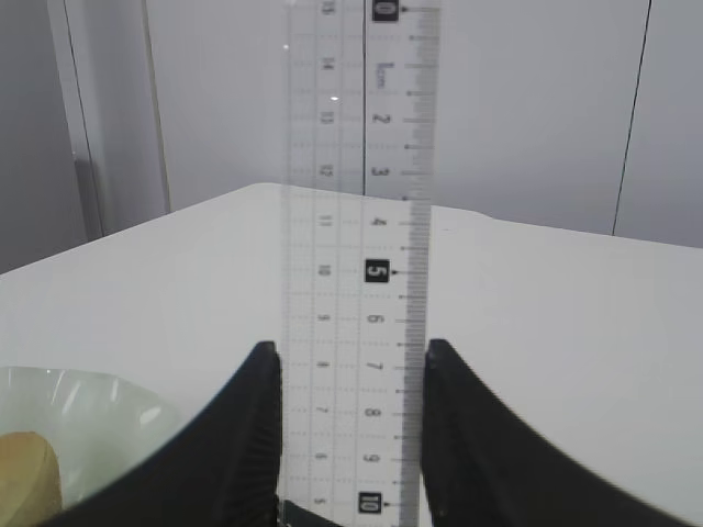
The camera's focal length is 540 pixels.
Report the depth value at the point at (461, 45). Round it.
0.82 m
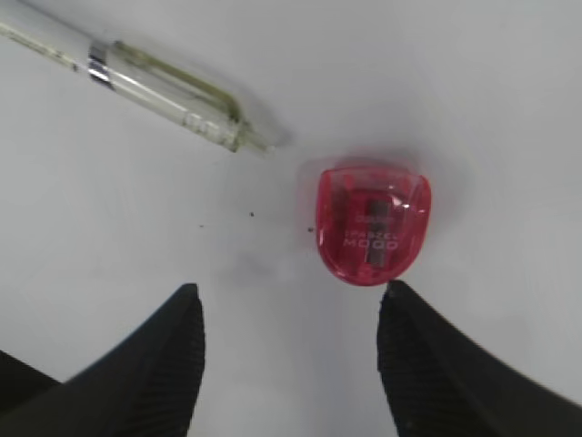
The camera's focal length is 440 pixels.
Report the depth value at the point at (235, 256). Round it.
0.17 m
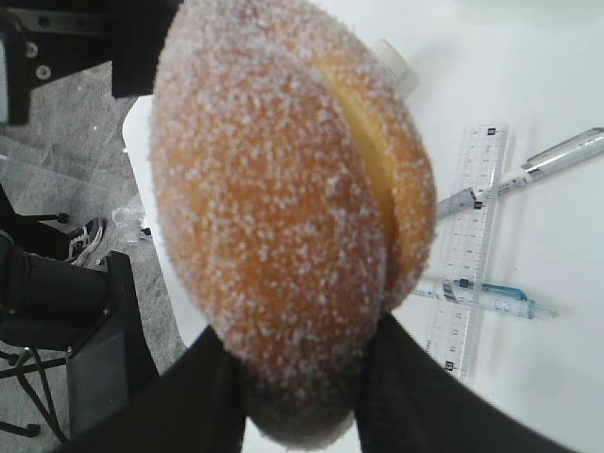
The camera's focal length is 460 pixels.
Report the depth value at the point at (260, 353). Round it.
0.08 m
